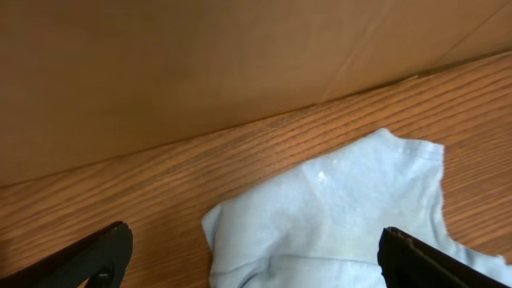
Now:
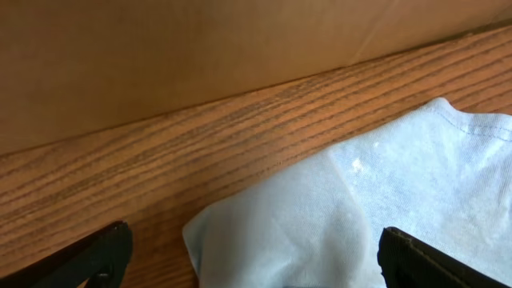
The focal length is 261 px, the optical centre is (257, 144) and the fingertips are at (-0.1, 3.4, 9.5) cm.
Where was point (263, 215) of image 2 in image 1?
[256, 210]
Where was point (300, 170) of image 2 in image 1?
[281, 179]
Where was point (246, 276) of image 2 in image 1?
[243, 251]
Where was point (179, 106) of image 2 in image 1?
[196, 133]
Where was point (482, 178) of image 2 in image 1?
[409, 185]
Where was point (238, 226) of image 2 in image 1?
[239, 217]
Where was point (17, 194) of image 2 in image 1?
[87, 194]
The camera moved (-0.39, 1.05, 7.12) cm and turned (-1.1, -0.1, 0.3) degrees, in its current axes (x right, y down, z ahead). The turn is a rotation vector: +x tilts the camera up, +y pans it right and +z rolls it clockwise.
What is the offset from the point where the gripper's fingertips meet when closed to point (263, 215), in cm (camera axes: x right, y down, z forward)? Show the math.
Same point in image 1: (256, 210)
Lens distortion: small
With the camera's turn undone = (256, 210) rotated by (1.1, 0.1, -0.3) degrees = (257, 205)
Shift in y = 205 - 215 = -10 px
Pixels from centre = 205 - 144 = 61 px
Depth = (focal length × move down - pixels from centre × move ahead) / shift = (261 × 1.05 - 61 × 7.12) / (-10) = (274.05 - 434.32) / (-10) = -160.27 / (-10) = 16.0 cm
Right of the camera = (x - centre x) × depth / focal length = (263 - 257) × 16.0 / 261 = 0.4 cm
Down from the camera = (y - centre y) × depth / focal length = (215 - 144) × 16.0 / 261 = 4.4 cm
Offset = (right, down, depth) - fingertips = (0.4, 4.4, 16.0) - (-0.1, 3.4, 9.5) = (0.5, 1.0, 6.5) cm
If I closed now, would that point be between the fingertips? no
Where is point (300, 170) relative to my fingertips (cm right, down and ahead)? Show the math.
Same point in image 1: (281, 179)
Lens distortion: small
With the camera's turn undone = (281, 179) rotated by (1.1, 0.1, -0.3) degrees = (282, 174)
Shift in x = 282 - 300 = -18 px
Pixels from centre = 282 - 257 = 25 px
Depth = (focal length × move right - pixels from centre × move ahead) / shift = (261 × (-0.39) - 25 × 7.12) / (-18) = (-101.79 - 178) / (-18) = -279.79 / (-18) = 15.5 cm
Right of the camera = (x - centre x) × depth / focal length = (300 - 257) × 15.5 / 261 = 2.6 cm
Down from the camera = (y - centre y) × depth / focal length = (170 - 144) × 15.5 / 261 = 1.5 cm
Offset = (right, down, depth) - fingertips = (2.6, 1.5, 15.5) - (-0.1, 3.4, 9.5) = (2.7, -1.9, 6.0) cm
If I closed now, would that point be between the fingertips? no
